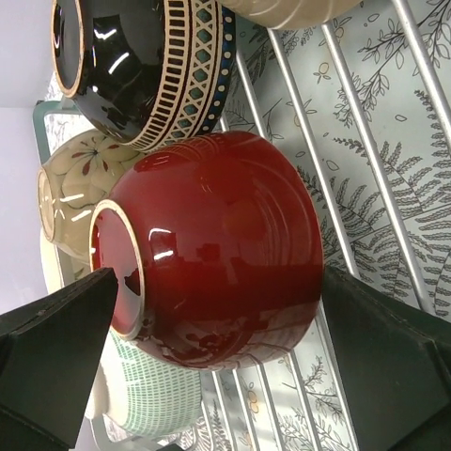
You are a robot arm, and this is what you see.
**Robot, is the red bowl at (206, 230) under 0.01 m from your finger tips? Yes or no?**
No.

